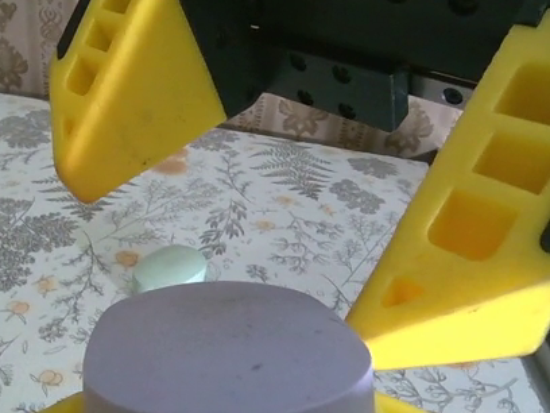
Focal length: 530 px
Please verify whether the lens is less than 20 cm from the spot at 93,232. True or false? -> False
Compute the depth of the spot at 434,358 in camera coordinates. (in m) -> 0.092 m
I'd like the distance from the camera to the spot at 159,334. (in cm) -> 7.0 cm
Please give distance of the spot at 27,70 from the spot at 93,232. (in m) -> 0.406 m
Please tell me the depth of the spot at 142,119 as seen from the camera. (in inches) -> 5.7 in
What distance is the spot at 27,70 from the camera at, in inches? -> 28.2 in
